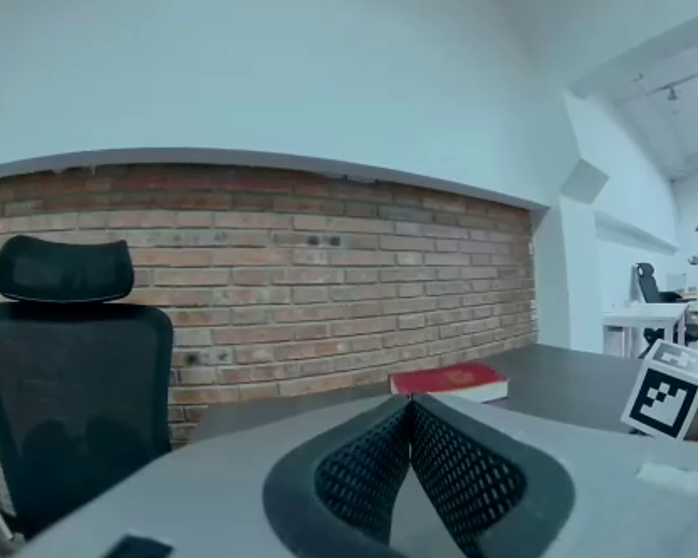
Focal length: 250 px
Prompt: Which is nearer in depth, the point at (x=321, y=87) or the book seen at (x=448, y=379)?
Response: The book seen at (x=448, y=379).

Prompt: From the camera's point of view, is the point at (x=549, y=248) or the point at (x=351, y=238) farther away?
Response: The point at (x=549, y=248).

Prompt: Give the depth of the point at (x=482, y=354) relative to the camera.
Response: 1.023m.

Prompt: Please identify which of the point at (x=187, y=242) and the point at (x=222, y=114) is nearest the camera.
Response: The point at (x=222, y=114).

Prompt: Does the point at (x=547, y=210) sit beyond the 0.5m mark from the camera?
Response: Yep.

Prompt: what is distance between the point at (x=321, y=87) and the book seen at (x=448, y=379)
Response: 0.981m.

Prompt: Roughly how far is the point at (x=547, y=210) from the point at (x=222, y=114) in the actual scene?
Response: 1.484m.

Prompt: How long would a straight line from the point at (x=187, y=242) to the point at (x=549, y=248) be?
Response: 1.576m.

